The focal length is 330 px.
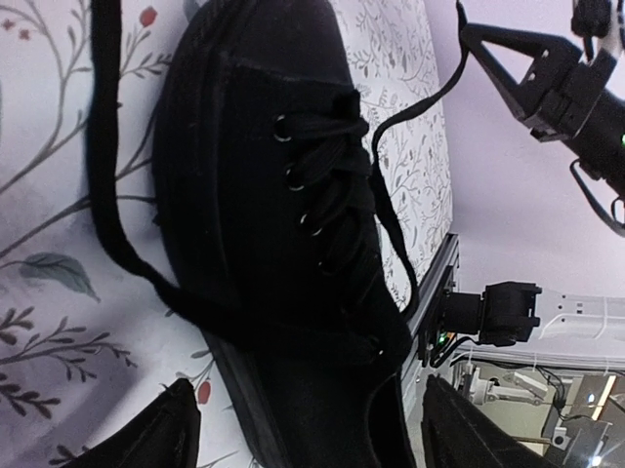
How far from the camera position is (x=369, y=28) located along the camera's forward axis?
257 millimetres

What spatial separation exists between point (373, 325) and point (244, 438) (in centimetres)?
9.3

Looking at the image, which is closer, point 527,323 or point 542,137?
point 542,137

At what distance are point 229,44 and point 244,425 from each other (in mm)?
154

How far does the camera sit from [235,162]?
95 millimetres

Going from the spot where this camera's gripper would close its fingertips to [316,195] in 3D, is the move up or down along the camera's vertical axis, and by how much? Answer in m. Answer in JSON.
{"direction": "up", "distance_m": 0.063}

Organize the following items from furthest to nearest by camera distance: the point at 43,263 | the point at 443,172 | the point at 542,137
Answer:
the point at 443,172 > the point at 542,137 > the point at 43,263

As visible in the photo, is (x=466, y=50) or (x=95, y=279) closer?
(x=95, y=279)

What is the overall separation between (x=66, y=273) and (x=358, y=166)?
105 mm

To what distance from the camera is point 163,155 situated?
9.7cm

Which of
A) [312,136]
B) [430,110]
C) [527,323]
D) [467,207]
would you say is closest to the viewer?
[312,136]

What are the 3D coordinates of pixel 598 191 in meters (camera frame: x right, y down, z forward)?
(0.531, -0.070, 0.451)

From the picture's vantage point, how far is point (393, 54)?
0.305 meters

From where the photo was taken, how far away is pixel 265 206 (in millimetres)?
101

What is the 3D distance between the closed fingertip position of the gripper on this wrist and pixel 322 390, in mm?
19

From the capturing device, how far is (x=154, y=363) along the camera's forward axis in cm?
10.3

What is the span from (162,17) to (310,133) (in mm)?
73

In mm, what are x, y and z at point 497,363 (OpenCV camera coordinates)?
(428, 305, 633)

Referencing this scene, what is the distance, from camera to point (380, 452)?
127 mm

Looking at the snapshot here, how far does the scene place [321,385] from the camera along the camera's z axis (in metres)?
0.110

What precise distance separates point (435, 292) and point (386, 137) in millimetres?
258

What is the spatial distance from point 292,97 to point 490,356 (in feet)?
2.505

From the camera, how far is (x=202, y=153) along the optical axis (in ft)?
0.298

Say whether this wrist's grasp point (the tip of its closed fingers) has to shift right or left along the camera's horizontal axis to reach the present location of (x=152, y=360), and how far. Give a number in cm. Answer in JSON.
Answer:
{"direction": "left", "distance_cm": 5.5}

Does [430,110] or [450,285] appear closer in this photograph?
[430,110]

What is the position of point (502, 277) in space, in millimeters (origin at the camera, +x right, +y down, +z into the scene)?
(410, 102, 622)

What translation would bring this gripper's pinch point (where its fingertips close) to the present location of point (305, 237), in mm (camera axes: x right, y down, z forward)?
(-2, -49, 15)
